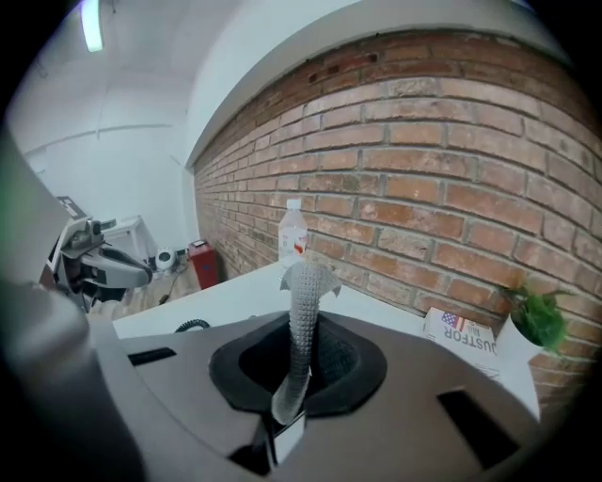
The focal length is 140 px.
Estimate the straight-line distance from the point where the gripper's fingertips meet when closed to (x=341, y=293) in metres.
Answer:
0.29

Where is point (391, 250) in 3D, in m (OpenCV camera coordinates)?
(0.203, 0.025, 0.291)

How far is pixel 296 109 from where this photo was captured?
37.4 cm

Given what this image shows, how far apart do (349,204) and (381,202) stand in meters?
0.08

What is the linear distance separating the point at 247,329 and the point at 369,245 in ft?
1.07

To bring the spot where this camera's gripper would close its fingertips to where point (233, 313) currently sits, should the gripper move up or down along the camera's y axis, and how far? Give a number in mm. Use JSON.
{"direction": "down", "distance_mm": 109}

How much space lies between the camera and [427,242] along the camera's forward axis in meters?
0.24

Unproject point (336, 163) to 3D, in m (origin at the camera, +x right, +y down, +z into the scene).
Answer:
(0.088, -0.199, 0.337)

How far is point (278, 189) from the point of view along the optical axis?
50.7 cm

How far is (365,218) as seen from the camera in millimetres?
320

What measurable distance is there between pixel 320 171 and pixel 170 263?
2380 millimetres

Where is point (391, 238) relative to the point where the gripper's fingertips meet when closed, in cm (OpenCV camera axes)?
(20.6, -5.6, 18.0)

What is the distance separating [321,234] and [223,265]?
4.023 ft

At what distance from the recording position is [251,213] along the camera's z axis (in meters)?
0.68

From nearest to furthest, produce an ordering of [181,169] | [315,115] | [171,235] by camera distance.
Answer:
[315,115] → [181,169] → [171,235]

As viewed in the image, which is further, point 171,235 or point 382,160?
point 171,235

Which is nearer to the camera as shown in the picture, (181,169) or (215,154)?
(215,154)

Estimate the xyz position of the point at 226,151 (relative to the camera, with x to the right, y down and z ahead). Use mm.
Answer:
(-507, -592, 791)

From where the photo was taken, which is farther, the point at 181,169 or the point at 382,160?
the point at 181,169

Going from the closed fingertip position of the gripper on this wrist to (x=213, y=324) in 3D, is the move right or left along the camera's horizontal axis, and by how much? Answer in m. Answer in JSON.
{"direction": "left", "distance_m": 0.175}

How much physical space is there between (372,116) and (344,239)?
1.026 feet

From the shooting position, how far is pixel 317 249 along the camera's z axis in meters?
0.44

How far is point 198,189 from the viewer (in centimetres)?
164.5

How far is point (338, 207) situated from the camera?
36.3 cm

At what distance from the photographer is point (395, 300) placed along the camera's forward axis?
30.0 cm

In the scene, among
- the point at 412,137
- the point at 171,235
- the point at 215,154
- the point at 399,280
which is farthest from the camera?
the point at 171,235

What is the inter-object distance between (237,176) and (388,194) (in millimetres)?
757
